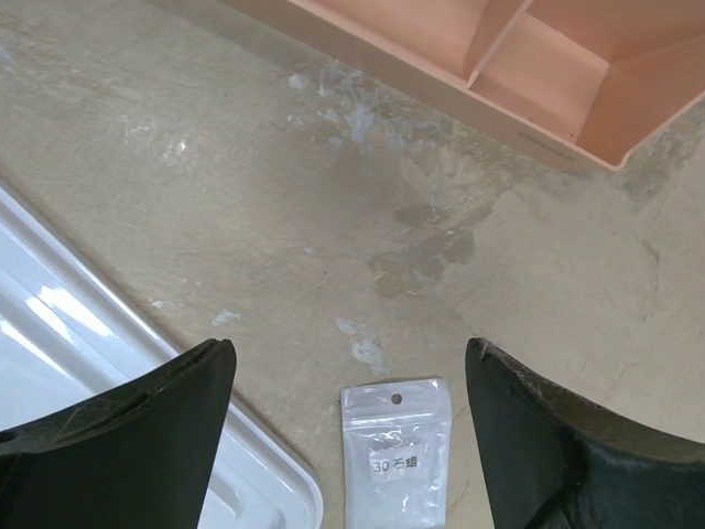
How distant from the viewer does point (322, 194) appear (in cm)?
22.8

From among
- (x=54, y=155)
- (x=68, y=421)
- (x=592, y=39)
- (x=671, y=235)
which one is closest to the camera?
(x=68, y=421)

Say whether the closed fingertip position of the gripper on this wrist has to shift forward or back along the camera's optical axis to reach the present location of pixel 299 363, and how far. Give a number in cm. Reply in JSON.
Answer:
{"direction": "forward", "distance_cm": 9.3}

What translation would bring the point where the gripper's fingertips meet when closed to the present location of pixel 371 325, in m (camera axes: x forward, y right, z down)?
(0.097, 0.011, 0.005)

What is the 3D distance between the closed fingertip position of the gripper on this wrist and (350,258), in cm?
9.3

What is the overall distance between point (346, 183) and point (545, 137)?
92 mm

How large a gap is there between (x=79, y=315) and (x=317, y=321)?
0.105 m

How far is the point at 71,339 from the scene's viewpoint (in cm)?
20.7

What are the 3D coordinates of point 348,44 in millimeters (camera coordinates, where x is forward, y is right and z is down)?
(193, -1, -90)

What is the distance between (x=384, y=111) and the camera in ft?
0.742

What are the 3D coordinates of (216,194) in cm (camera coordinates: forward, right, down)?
(21.9, -6.2, -3.2)

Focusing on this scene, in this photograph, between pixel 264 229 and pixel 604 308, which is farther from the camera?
pixel 604 308

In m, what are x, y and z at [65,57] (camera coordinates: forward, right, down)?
(0.199, -0.118, -0.085)

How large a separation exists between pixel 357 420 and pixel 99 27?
215 millimetres

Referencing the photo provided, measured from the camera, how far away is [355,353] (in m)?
0.246

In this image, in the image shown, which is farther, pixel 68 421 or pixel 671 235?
pixel 671 235

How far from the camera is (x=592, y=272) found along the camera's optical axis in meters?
0.264

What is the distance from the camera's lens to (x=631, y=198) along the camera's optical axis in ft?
0.852

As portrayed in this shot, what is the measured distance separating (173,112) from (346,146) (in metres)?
0.078

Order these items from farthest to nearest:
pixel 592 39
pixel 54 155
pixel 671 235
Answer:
pixel 671 235, pixel 592 39, pixel 54 155

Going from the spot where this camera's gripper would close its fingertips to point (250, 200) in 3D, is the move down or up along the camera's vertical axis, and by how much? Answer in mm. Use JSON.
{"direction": "up", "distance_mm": 56}

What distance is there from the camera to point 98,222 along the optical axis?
0.213 meters

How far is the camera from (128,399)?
9.4cm

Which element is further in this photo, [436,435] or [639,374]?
[639,374]

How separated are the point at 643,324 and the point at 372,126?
0.202 meters

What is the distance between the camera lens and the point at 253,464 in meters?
0.229
